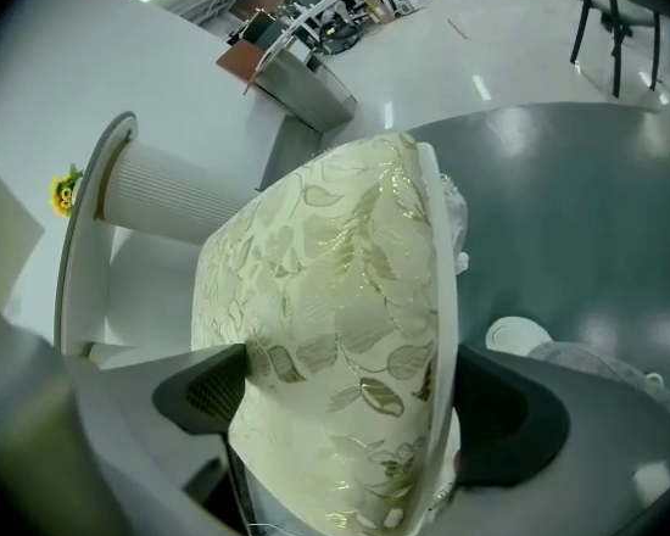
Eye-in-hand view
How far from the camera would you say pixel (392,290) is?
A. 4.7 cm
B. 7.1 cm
B.
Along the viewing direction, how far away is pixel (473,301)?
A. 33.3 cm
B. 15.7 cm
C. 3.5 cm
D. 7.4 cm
A.
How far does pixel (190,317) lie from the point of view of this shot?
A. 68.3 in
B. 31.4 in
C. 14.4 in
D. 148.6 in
B.
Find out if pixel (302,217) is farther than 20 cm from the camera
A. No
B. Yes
A.
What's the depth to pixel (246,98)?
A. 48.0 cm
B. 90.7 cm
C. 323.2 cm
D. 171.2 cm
B.
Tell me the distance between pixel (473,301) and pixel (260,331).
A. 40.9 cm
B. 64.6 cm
A.
